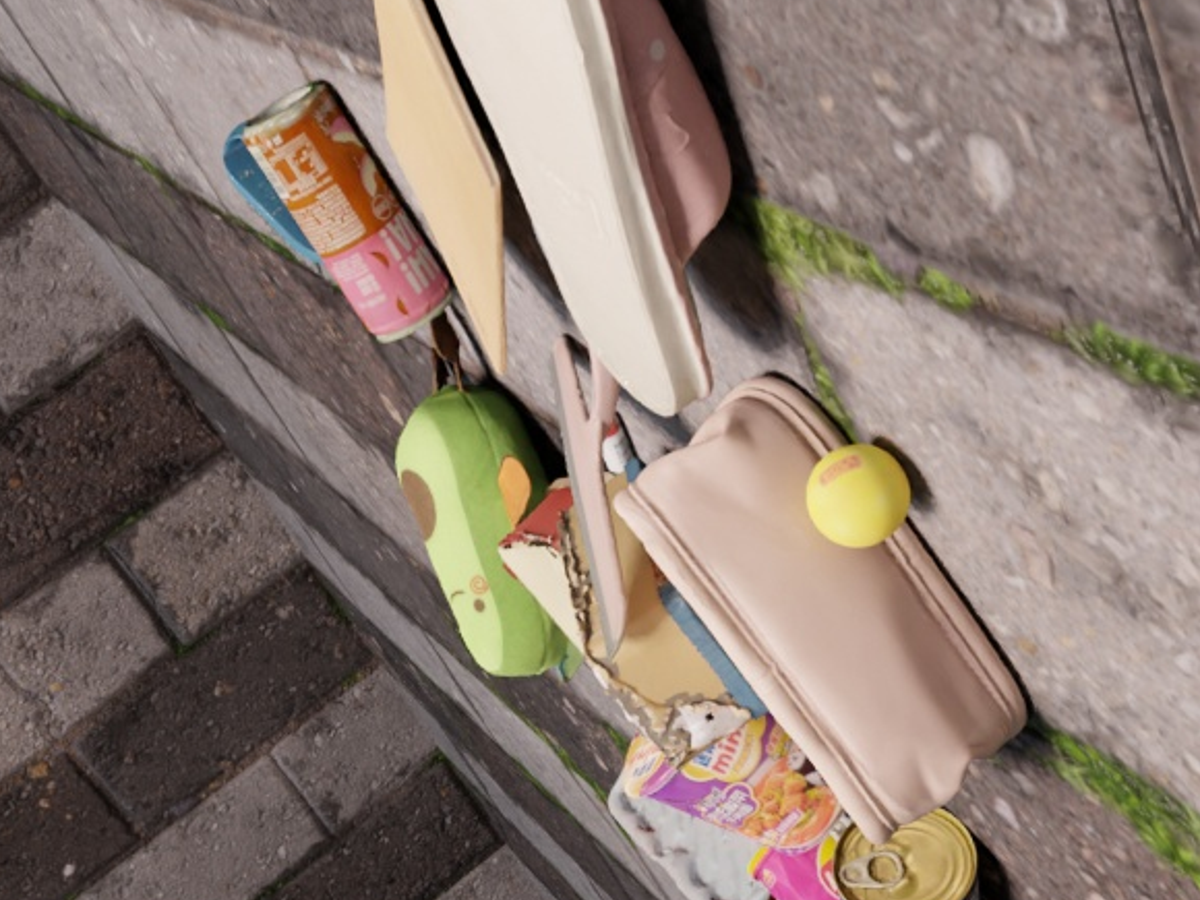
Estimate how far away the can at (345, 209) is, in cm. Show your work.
Opposite edges: (279, 100), (422, 327)
Real size ≈ 15.8 cm
Size in pixels = √((422 − 279)² + (327 − 100)²) = 268 px
Focal length ≈ 1900 px
Distance = focal length × real size ÷ size in pixels = 1900 × 15.8 ÷ 268 = 112.0 cm
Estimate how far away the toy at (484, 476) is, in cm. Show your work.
Opposite edges: (432, 321), (570, 673)
Real size ≈ 24.4 cm
Size in pixels = √((570 − 432)² + (673 − 321)²) = 378 px
Distance = focal length × real size ÷ size in pixels = 1900 × 24.4 ÷ 378 = 122.6 cm
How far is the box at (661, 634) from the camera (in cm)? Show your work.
Opposite edges: (550, 486), (738, 727)
Real size ≈ 15.4 cm
Size in pixels = √((738 − 550)² + (727 − 486)²) = 306 px
Distance = focal length × real size ÷ size in pixels = 1900 × 15.4 ÷ 306 = 95.6 cm
